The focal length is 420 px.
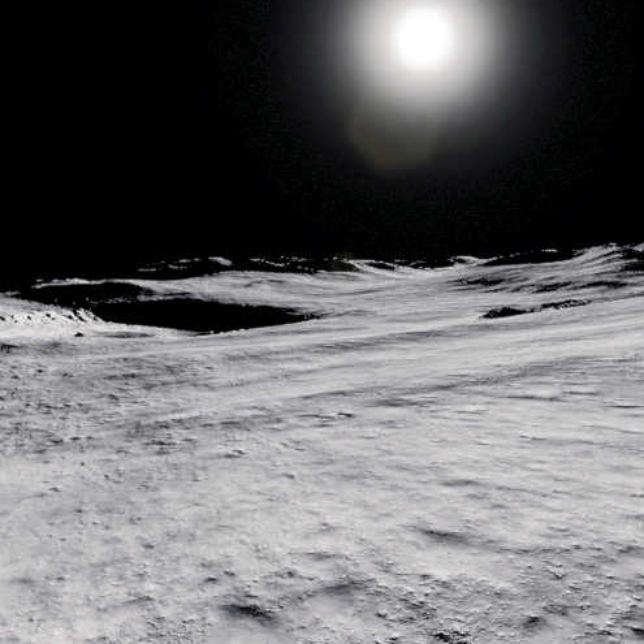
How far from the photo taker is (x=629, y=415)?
14744 millimetres

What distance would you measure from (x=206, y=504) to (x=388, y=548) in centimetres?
594

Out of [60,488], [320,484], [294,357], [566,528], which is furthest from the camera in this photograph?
[294,357]

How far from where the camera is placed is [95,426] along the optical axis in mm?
26810

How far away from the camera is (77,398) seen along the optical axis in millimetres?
35587

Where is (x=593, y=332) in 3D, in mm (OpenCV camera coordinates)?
(26207, 1129, 40074)

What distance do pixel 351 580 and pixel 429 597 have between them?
144 cm

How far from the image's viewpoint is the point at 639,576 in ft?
22.4

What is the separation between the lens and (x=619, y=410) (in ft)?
50.7

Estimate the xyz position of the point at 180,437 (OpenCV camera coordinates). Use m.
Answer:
(-7.03, 5.81, 20.59)

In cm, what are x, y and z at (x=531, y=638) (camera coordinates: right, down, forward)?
(298, 452, 587)

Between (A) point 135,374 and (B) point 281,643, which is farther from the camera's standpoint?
(A) point 135,374

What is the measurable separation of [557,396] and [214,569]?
16184 mm

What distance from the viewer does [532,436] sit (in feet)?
45.7

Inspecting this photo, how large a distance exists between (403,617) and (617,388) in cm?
1689

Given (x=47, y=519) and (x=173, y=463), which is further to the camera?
(x=173, y=463)

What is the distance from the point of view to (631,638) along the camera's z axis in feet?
18.6

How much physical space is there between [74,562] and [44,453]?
1500 cm

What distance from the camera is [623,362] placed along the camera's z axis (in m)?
23.2

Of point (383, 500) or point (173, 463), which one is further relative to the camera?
point (173, 463)

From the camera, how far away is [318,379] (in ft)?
111

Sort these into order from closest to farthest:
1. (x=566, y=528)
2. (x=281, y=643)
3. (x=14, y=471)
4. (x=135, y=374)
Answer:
1. (x=281, y=643)
2. (x=566, y=528)
3. (x=14, y=471)
4. (x=135, y=374)

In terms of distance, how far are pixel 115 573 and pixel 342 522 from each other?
202 inches
